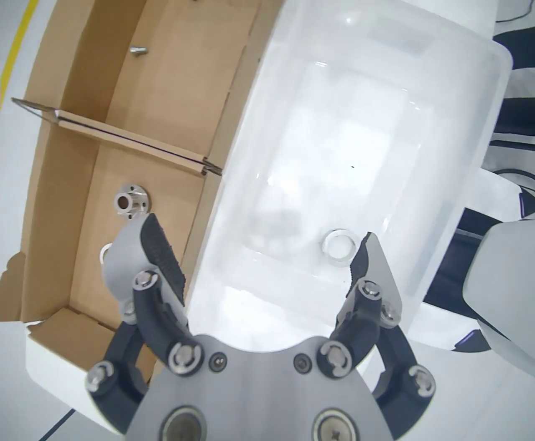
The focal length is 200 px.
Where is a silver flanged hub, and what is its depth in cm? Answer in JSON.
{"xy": [131, 201], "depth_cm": 27.6}
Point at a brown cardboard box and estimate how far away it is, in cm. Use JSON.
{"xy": [155, 120], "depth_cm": 28.4}
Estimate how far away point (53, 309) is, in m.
0.309
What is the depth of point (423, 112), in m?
0.243
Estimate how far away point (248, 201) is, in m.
0.278
